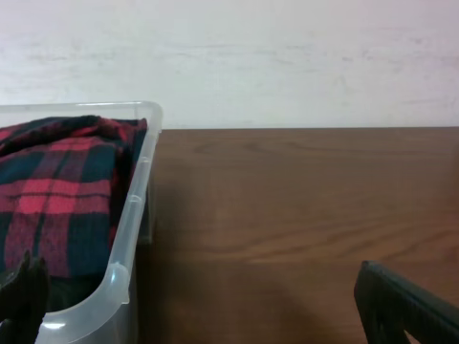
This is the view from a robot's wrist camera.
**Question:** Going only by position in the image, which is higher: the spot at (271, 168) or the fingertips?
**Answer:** The spot at (271, 168) is higher in the image.

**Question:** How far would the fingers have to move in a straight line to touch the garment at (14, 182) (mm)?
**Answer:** About 137 mm straight-line.

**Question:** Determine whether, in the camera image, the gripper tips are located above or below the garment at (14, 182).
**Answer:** In the camera image, the gripper tips are below the garment at (14, 182).

